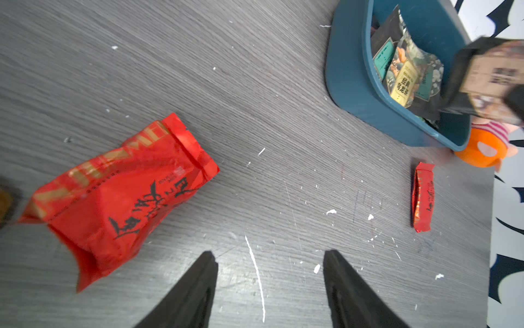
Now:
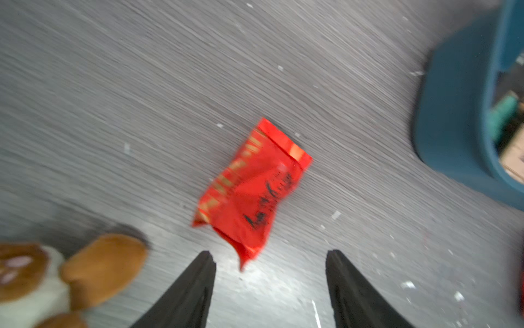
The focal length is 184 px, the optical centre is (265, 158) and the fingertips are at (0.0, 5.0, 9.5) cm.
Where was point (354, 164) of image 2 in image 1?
[275, 103]
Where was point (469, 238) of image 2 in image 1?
[374, 169]
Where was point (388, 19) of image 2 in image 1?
out of view
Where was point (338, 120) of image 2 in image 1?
[257, 59]
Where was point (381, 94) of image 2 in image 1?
[297, 41]
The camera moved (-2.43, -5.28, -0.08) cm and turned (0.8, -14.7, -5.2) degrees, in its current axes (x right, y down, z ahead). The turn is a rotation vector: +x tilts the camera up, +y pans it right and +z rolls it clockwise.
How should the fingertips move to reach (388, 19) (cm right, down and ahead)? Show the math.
In image 1: out of view, so can't triangulate
Depth ≈ 19.5 cm
Right of the camera ≈ 13.1 cm
Down from the camera ≈ -13.9 cm
From the fingertips = (right, down, depth) - fingertips = (13.1, -13.9, 19.5) - (0.0, 5.0, 9.5) = (13.1, -18.9, 10.0) cm
Between the fingers? no
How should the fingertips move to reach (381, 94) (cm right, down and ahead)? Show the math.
In image 1: (297, 41)
Lens distortion: small
Corrected for the turn = (297, 41) rotated by (-0.8, 14.7, 5.2) degrees = (360, 40)
Parallax in y = 40 - 94 = -54 px
Pixels from centre = 40 - 158 = -118 px
Depth = (focal length * move down - pixels from centre * move ahead) / parallax = (184 * (-5.28) - (-118) * (-0.08)) / (-54) = (-971.52 - 9.44) / (-54) = -980.96 / (-54) = 18.2 cm
Right of the camera ≈ 11.6 cm
Down from the camera ≈ -5.9 cm
From the fingertips = (right, down, depth) - fingertips = (11.6, -5.9, 18.2) - (0.0, 5.0, 9.5) = (11.6, -10.9, 8.7) cm
Between the fingers? no
